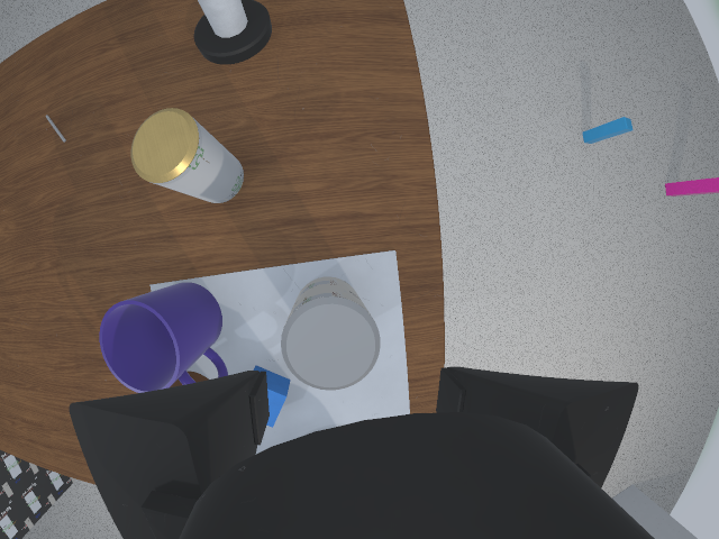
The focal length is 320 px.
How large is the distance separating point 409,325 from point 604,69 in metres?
2.08

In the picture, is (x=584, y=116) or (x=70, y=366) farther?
(x=584, y=116)

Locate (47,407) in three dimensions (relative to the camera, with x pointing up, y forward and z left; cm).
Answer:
(-21.4, 29.0, 47.2)

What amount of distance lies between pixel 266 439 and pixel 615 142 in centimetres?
199.9

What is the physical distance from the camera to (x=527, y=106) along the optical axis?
119.9 cm

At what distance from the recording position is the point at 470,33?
114.0 cm

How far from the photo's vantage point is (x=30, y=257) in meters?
0.27

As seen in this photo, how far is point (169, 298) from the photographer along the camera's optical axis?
0.23 m

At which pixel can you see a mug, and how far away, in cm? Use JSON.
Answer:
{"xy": [149, 343], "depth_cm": 26.6}

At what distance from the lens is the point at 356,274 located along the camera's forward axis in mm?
323

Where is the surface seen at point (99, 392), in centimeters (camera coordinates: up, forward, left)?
(-16.4, 30.1, 33.8)

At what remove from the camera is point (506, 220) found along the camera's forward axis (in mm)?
1228

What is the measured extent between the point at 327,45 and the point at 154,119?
226 mm

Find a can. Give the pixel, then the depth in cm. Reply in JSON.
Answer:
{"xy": [329, 336], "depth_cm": 20.1}

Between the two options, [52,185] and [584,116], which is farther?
[584,116]

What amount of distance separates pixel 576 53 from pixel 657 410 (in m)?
2.51

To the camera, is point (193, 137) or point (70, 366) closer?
point (193, 137)

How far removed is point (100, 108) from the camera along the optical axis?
0.887ft

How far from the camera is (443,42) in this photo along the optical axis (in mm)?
1131
